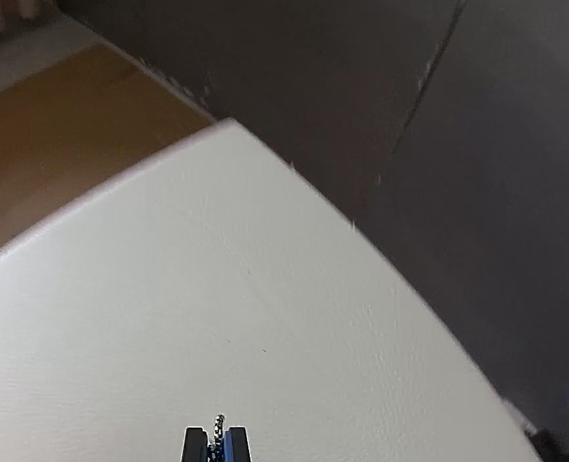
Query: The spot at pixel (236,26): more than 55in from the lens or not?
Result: No.
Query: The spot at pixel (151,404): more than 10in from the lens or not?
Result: No.
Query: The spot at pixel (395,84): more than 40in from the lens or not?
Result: No.
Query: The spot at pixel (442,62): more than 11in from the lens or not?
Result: Yes.
